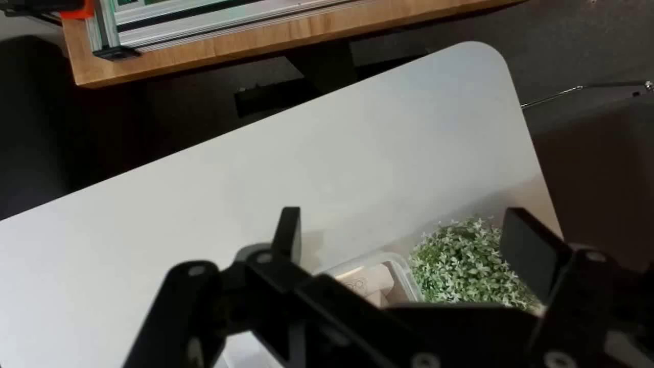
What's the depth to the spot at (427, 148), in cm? 43.8 cm
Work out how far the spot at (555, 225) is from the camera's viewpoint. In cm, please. 42.8 cm
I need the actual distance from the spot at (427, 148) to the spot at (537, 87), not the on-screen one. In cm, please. 82.4 cm
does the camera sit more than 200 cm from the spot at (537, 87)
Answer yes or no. no
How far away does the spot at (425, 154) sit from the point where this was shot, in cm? 43.9 cm
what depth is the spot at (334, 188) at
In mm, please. 456 mm
